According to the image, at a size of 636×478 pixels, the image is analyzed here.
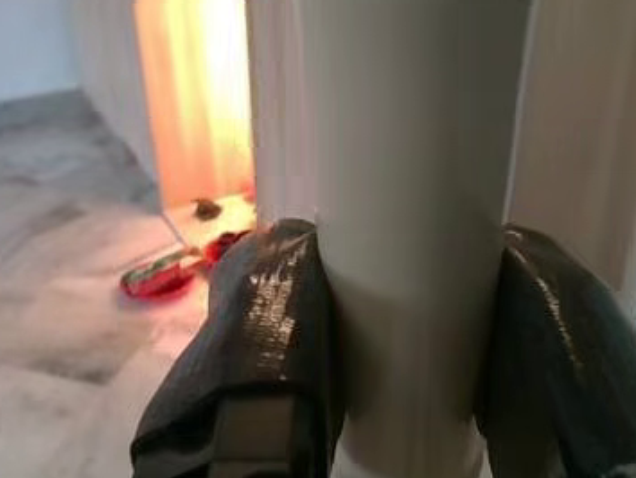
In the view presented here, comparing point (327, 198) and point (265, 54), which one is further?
point (265, 54)

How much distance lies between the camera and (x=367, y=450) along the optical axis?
9.4 cm

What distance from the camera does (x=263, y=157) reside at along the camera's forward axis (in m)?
1.129

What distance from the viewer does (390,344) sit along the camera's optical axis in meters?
0.081

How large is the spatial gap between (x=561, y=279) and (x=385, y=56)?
30 mm

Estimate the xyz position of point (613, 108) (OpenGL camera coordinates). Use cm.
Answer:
(39.3, 17.3, -94.9)

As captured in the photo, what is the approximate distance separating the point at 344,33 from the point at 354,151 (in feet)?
0.038

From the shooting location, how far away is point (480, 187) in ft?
0.235

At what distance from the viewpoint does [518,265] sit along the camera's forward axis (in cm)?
7.9

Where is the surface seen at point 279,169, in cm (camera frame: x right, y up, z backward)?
(-5.5, 10.2, -108.1)

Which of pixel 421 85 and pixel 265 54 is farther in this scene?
pixel 265 54

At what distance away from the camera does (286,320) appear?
0.241 ft

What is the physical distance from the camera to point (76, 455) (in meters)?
1.169

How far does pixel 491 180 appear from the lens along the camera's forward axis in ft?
0.237

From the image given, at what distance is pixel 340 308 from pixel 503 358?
1.9cm

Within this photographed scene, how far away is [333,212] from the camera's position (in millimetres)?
76

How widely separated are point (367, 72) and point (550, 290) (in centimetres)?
2.9

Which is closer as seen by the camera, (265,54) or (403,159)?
(403,159)

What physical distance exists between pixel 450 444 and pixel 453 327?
0.066ft

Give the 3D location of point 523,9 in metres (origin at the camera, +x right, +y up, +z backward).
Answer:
(0.018, 0.020, -0.063)
